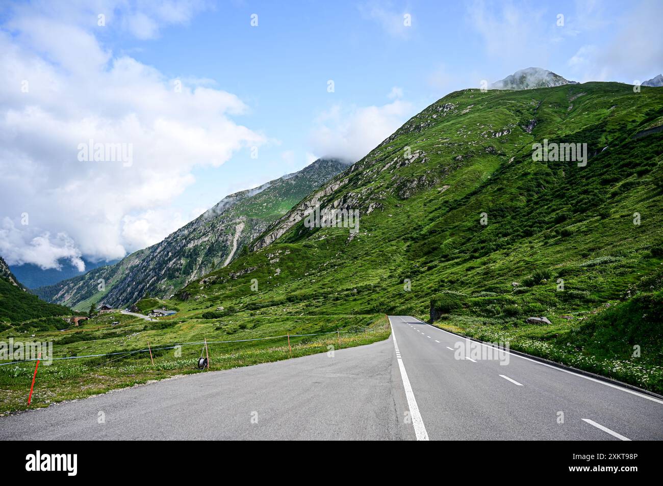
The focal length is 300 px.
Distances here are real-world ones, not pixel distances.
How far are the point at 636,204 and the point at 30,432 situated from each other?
297 ft

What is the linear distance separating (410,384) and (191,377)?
393 inches

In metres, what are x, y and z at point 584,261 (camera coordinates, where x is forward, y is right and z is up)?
(48.06, 40.45, -2.89)

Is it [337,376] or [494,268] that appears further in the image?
[494,268]

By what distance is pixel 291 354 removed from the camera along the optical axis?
20859mm

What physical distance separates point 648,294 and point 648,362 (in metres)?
5.56

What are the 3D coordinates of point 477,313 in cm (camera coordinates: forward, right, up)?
(4697, 2273, -1103)

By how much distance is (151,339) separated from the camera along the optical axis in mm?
79438

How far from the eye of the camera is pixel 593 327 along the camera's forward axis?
59.9ft

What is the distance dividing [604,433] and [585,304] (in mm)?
33601

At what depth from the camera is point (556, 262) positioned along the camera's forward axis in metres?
55.1

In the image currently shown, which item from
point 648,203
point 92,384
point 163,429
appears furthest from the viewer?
point 648,203

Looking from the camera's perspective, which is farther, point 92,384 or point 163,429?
point 92,384

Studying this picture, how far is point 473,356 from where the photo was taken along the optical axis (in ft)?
65.0

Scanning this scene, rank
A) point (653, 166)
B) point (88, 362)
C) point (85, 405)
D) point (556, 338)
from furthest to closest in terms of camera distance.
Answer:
point (653, 166) > point (88, 362) > point (556, 338) > point (85, 405)

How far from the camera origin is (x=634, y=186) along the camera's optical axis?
247 ft

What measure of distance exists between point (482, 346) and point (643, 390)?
15.0 metres

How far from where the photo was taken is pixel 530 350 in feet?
65.8

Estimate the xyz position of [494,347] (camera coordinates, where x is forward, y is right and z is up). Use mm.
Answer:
(23938, 12963, -8338)

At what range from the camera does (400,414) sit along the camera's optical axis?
803 centimetres

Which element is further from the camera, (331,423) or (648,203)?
(648,203)

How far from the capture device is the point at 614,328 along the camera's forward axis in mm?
16438
